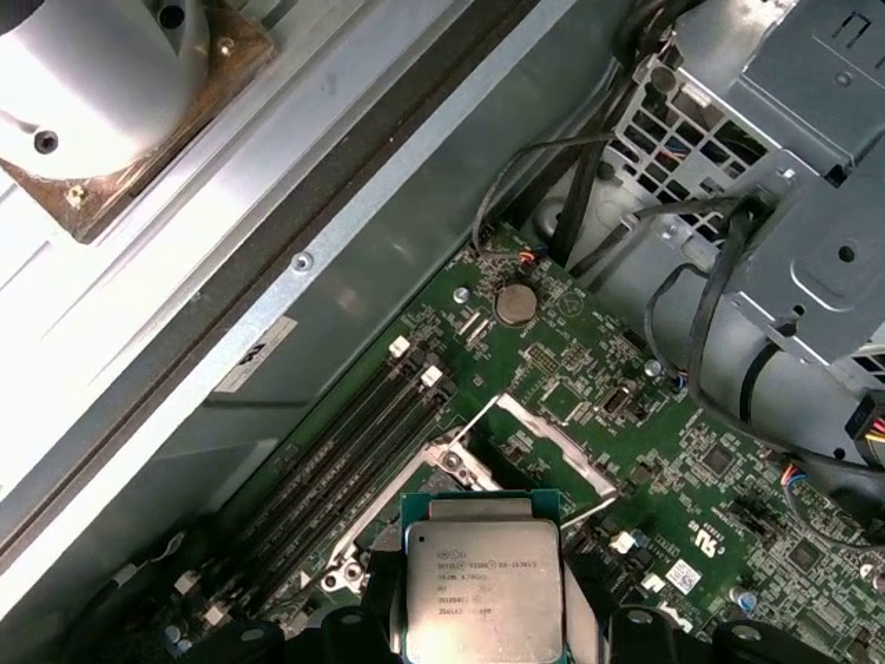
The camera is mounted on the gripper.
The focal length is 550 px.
Looking at the coin battery at x=515, y=303 and the metal drive cage at x=816, y=201, what sits nearer the lens is the metal drive cage.
Edge to edge, the coin battery at x=515, y=303 spans 2.0 cm.
Measured from the camera, the cpu cover at x=556, y=440 is 26.4 cm away.
The real-world distance between the coin battery at x=515, y=303 and the green motherboard at x=692, y=471 is approximately 11.7 cm.
